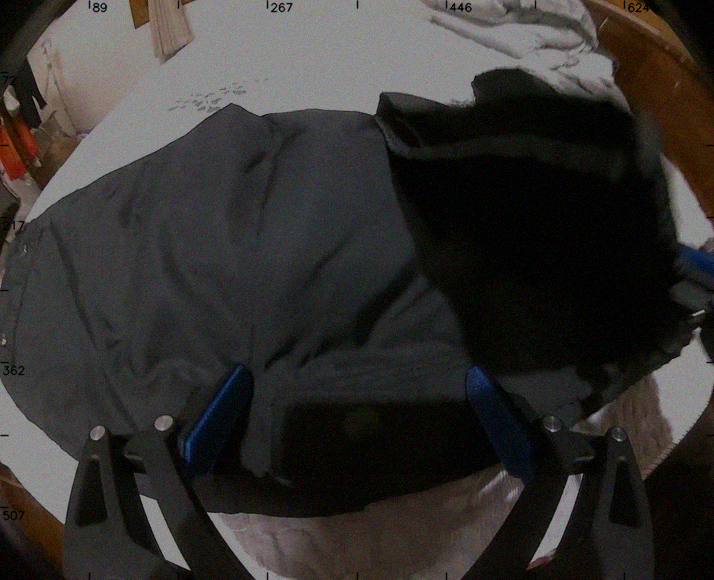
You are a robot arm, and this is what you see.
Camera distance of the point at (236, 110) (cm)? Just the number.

14.9

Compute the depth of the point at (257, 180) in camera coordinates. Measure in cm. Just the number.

13.4

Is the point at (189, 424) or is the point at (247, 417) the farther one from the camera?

point at (247, 417)

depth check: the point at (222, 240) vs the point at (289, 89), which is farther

point at (289, 89)

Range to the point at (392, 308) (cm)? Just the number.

12.3

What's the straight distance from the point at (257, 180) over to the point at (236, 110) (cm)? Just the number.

7.8

